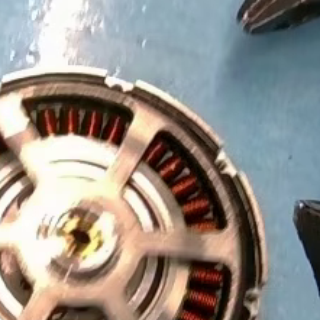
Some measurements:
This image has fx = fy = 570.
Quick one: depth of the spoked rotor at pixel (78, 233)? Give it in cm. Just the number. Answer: 14.4
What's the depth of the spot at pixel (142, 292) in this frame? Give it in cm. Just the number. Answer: 14.4
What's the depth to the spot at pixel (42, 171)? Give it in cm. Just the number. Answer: 14.5
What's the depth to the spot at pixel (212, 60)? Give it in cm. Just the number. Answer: 20.8
